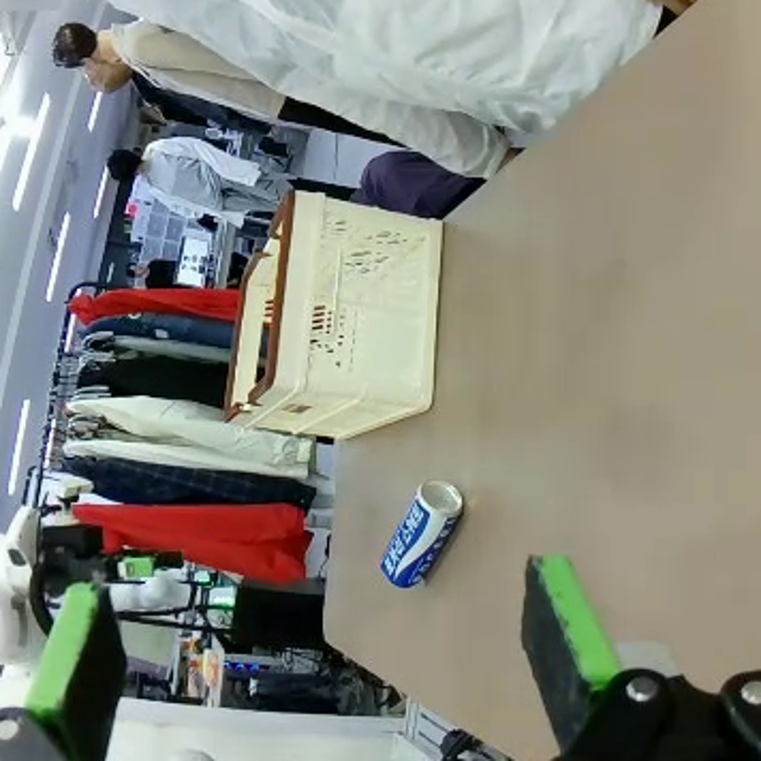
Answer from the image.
Query: Tell me how wide the can is.
Result: ~5.8 centimeters
